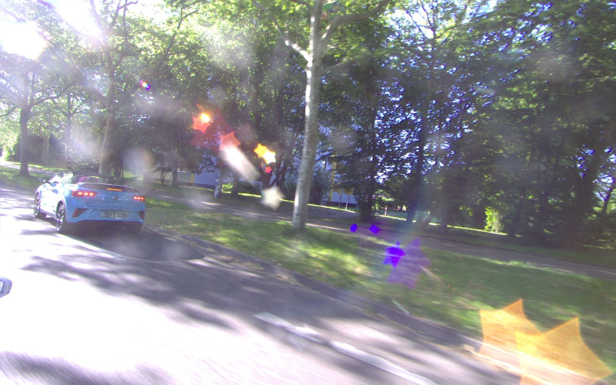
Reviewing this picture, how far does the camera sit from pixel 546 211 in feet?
51.9

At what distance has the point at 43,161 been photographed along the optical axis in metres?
48.8

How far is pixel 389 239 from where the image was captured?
1303cm

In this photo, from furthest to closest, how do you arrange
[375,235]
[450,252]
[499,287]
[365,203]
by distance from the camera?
[365,203] → [375,235] → [450,252] → [499,287]

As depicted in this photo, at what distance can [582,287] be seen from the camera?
7.20 m

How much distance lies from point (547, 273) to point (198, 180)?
143 feet

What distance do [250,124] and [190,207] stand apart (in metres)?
11.7

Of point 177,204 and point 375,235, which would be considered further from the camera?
point 177,204

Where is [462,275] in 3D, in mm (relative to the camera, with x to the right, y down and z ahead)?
(3588, 1668, 7434)

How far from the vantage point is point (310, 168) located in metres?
9.91

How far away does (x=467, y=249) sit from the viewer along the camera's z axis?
1293cm

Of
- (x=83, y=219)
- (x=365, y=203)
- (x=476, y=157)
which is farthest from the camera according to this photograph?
(x=365, y=203)

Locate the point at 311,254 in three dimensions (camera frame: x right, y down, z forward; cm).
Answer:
(6, 125, 775)

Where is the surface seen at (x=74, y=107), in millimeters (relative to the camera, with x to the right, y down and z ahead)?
(-30643, -11762, 41288)

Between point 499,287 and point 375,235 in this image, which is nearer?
point 499,287

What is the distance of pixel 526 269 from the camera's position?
8.96 metres

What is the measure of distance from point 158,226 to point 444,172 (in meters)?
12.9

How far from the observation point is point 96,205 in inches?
283

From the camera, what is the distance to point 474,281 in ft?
22.0

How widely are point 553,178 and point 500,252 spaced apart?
33.4 feet

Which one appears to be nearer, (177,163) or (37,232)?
(37,232)

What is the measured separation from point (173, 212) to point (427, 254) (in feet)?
34.1

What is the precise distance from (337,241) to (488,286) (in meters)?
4.65
